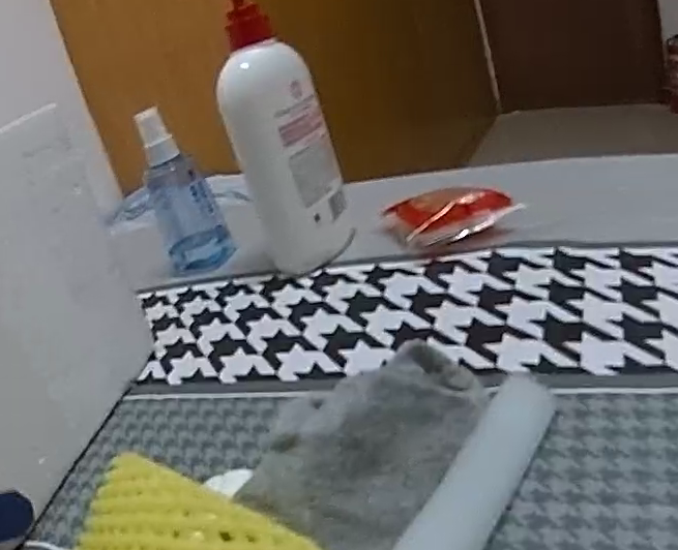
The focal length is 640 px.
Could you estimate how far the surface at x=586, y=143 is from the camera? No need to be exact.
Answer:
2.9 m.
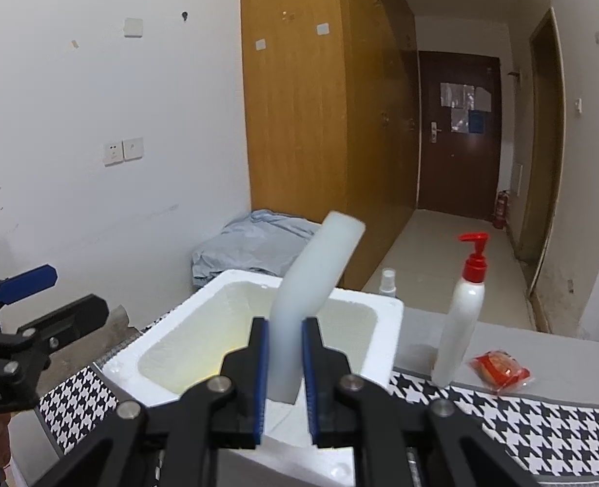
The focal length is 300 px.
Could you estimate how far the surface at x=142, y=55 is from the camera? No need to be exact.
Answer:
0.9 m.
